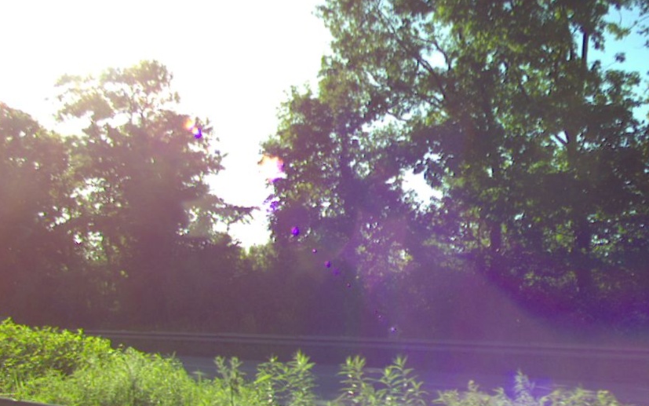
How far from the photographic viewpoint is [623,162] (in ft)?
63.9

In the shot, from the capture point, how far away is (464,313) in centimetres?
2388

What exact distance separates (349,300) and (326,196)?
12.1 ft

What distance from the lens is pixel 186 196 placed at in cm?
3591

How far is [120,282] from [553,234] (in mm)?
20472

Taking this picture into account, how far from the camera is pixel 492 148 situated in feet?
68.0

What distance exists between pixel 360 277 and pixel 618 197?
10521 millimetres

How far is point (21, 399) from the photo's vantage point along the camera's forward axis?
8.26 metres

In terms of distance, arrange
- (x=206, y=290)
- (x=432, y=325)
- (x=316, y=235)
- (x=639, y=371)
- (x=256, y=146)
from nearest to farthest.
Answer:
(x=639, y=371) → (x=432, y=325) → (x=316, y=235) → (x=256, y=146) → (x=206, y=290)

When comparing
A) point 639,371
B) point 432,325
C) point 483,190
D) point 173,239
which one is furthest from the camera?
point 173,239

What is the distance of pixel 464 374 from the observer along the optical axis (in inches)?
748

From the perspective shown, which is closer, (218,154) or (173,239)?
(173,239)

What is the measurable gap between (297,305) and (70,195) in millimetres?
19194

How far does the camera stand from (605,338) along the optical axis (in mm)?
19781

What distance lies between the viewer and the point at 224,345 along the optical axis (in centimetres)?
2618

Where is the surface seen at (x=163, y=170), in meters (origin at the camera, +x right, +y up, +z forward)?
(-7.33, 1.42, 36.53)

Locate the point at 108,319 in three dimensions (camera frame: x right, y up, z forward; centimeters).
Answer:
(-1052, -554, 3828)

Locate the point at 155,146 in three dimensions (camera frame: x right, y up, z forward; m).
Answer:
(-8.08, 2.60, 38.63)

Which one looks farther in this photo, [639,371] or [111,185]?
[111,185]

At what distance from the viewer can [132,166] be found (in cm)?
3480

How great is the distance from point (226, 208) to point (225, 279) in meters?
5.88

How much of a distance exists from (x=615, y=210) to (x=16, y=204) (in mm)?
30767

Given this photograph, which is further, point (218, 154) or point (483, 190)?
point (218, 154)
